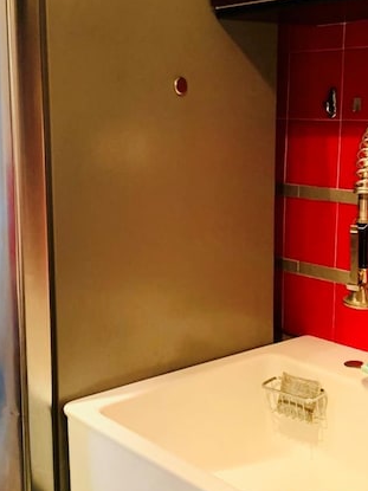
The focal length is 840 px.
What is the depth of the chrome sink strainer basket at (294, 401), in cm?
153.9
